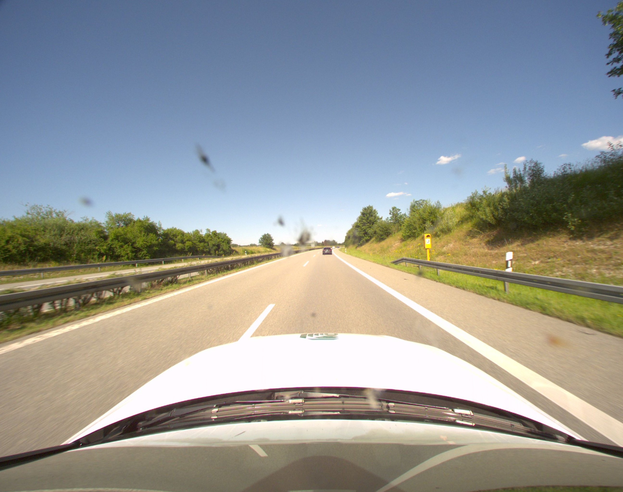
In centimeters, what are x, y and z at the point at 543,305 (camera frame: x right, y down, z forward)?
(504, 134, 517)

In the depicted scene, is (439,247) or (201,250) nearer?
(439,247)

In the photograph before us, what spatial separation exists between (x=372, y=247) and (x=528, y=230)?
3363cm

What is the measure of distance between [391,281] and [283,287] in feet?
14.7

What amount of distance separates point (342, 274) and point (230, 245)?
52168 mm

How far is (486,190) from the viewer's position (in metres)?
19.9

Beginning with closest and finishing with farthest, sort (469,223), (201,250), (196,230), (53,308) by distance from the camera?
(53,308) < (469,223) < (201,250) < (196,230)

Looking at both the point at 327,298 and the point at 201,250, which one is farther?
the point at 201,250

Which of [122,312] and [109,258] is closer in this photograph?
[122,312]

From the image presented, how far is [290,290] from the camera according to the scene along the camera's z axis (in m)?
8.23

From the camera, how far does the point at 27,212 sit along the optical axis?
893 inches

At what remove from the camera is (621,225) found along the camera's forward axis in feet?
29.3

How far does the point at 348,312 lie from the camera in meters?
5.35

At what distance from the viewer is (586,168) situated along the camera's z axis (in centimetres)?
1341

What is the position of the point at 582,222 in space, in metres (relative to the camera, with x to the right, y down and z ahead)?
(11.75, -0.96, 10.27)

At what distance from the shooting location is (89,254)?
78.3 feet

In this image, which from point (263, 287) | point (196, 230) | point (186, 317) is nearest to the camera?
point (186, 317)

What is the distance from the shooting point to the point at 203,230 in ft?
167

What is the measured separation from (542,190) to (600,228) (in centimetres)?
376

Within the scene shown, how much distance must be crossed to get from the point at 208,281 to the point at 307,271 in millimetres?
5511

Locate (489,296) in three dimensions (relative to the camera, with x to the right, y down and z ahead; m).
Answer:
(4.93, 1.45, 6.63)

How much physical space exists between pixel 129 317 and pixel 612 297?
31.9ft

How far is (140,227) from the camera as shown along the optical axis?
3040 cm
